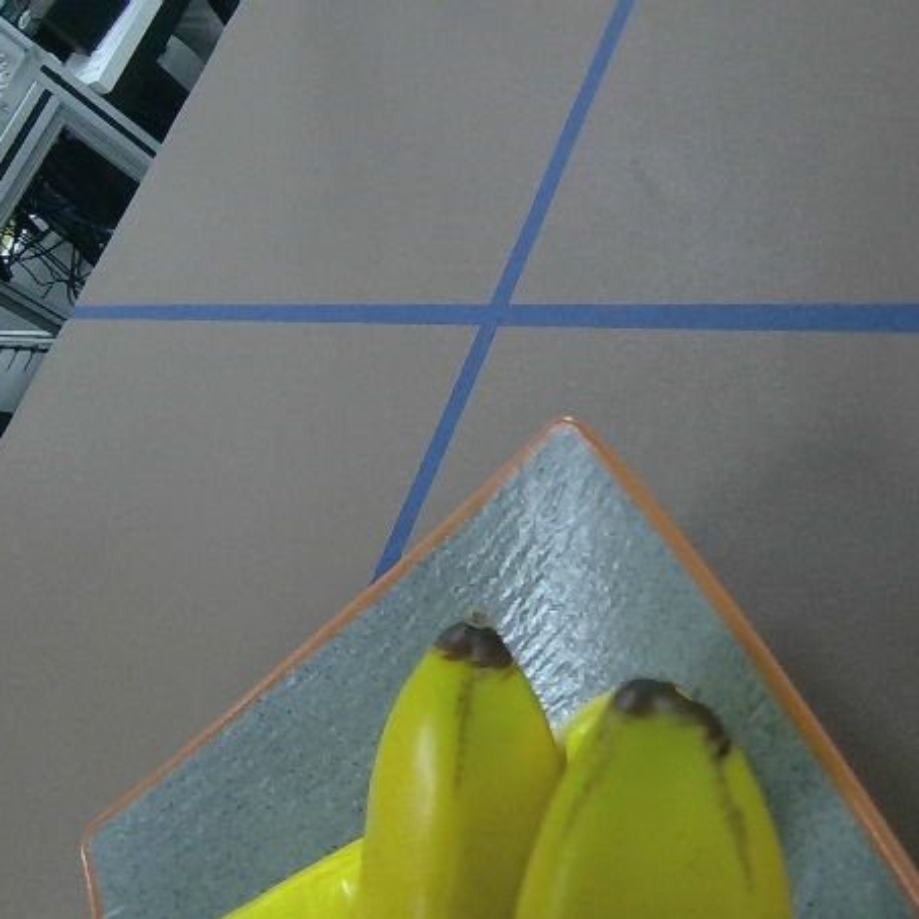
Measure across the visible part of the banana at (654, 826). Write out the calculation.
Physical size ≈ 3.5 cm
Opposite edges: (542, 826), (773, 826)
Size in the image = 773 - 542 = 231 px
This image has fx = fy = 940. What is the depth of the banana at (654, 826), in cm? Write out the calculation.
Distance = focal length × physical size / size in the image = 940 × 3.5 / 231 = 14.2 cm
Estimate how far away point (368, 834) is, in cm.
17.4
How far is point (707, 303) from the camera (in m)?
0.329
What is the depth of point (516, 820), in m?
0.163
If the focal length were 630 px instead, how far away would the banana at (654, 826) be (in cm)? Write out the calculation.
Distance = focal length × physical size / size in the image = 630 × 3.5 / 231 = 9.5 cm
